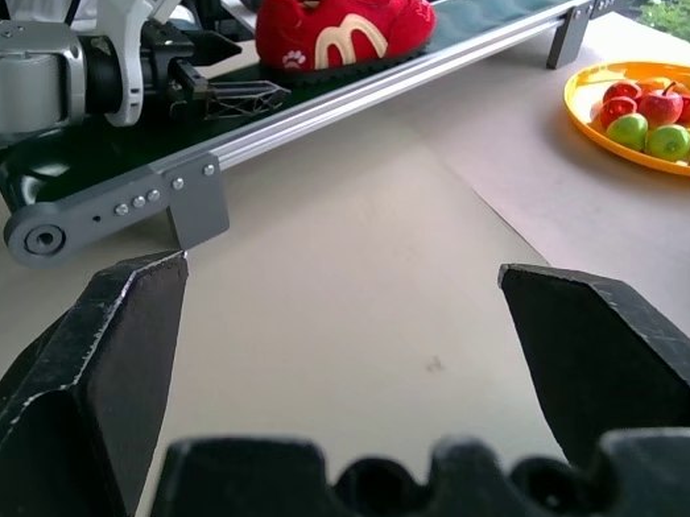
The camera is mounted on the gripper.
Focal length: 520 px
What distance is the spot at pixel (108, 30) from the camera at? [mm]
~293 millimeters

What distance is the spot at pixel (578, 133) from the camera at? [mm]
~484 millimeters

What distance is the spot at pixel (27, 157) from the camera at? [mm]
~305 millimeters

What distance is the spot at pixel (389, 340) from the camera at? [mm]
~315 millimeters

